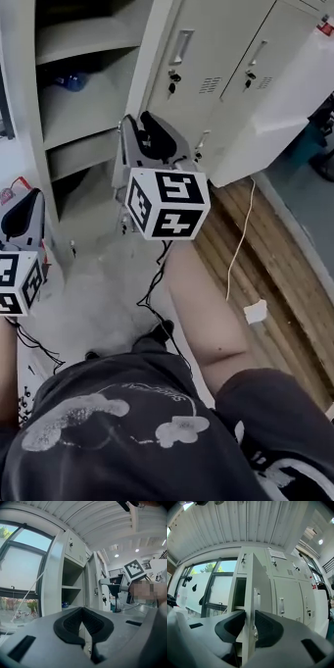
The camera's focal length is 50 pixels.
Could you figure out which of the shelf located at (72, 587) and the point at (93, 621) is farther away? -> the shelf located at (72, 587)
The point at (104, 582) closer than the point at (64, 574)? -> yes
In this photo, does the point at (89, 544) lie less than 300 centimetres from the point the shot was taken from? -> yes
